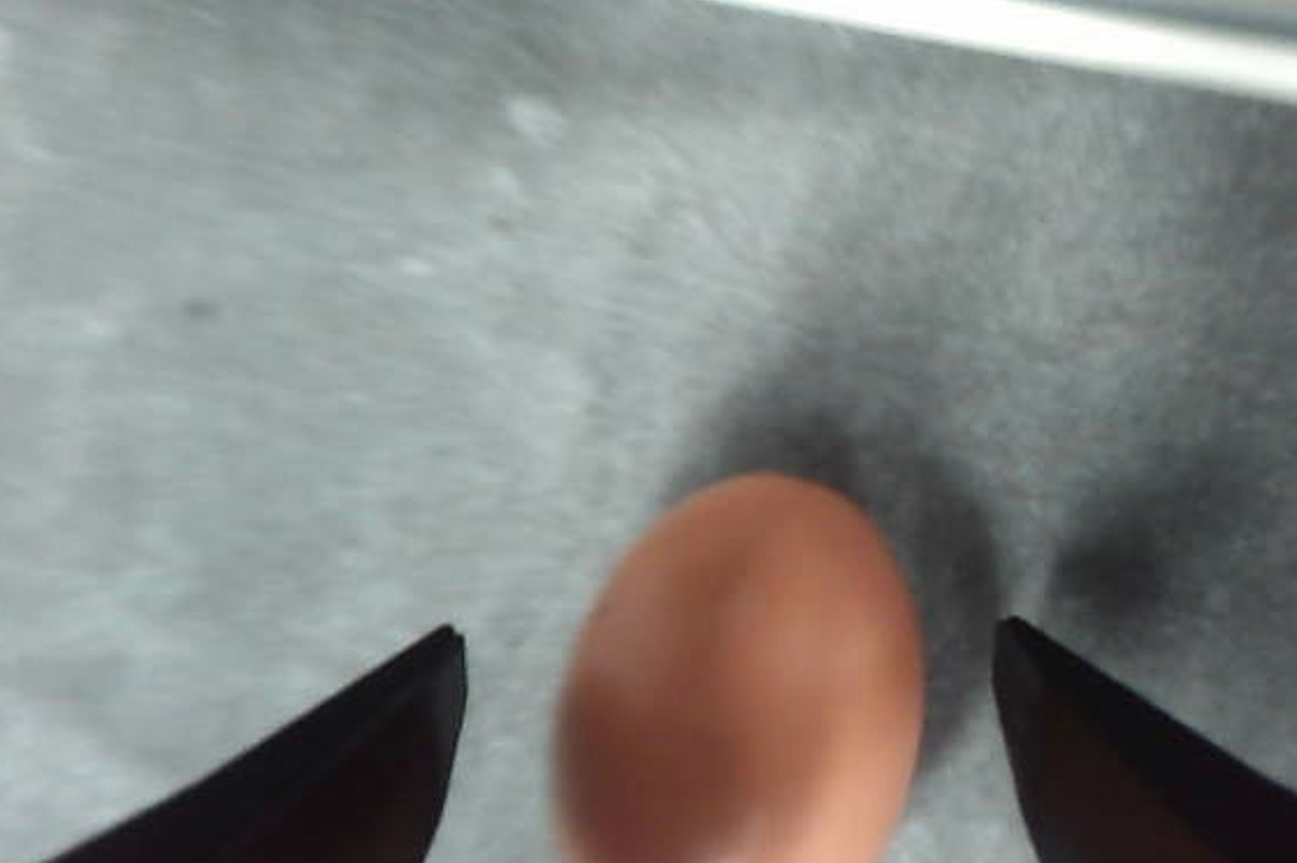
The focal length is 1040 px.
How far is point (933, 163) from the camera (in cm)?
15.0
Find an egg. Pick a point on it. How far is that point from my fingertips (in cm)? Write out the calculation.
Where the fingertips would meet: at (736, 656), depth ≈ 12.3 cm
Egg: at (738, 722), depth ≈ 11.0 cm
Ahead = object depth - fingertip depth = 11.0 - 12.3 = -1.3 cm
Right of the fingertips ≈ 0.0 cm
Down from the fingertips ≈ 0.4 cm
Distance = sqrt(ahead^2 + right^2 + down^2) = sqrt((-1.3)^2 + 0.0^2 + 0.4^2) = 1.4 cm
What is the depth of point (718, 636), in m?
0.113
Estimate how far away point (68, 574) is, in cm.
18.7
